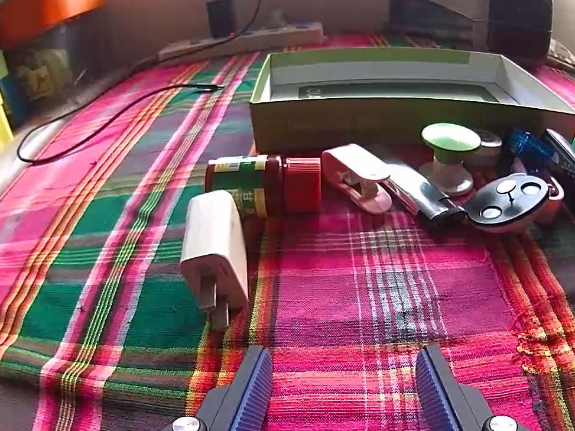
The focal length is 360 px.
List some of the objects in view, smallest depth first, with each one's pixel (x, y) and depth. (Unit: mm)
1. white power adapter: [213, 263]; 126 mm
2. red-capped bottle: [265, 185]; 165 mm
3. pink clip: [350, 168]; 178 mm
4. green white suction holder: [451, 144]; 180 mm
5. white power strip: [311, 33]; 462 mm

